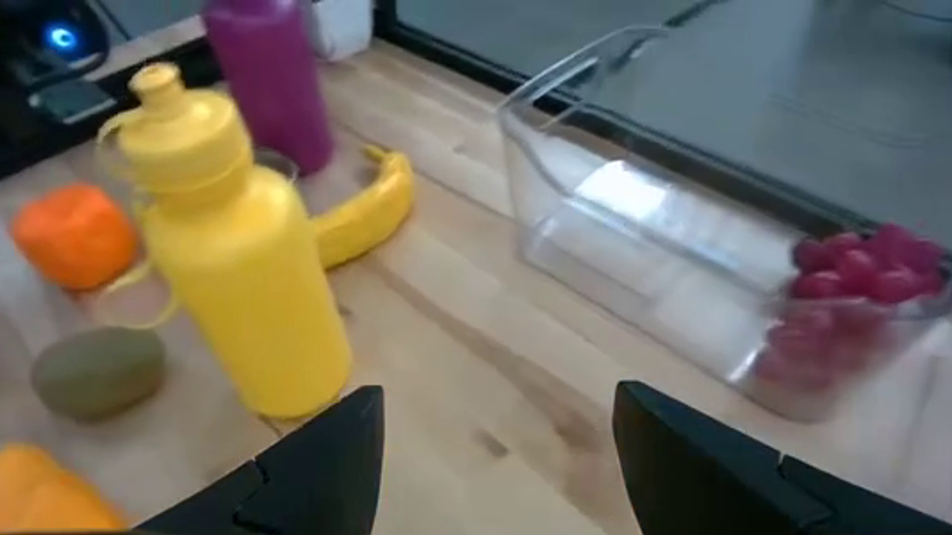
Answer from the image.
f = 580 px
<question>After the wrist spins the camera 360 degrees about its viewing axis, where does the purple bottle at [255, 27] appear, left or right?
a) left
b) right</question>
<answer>a)</answer>
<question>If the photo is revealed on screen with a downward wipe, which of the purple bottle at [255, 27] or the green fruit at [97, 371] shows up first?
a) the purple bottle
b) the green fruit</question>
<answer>a)</answer>
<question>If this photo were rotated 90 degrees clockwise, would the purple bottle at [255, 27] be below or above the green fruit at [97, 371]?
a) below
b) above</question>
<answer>a)</answer>
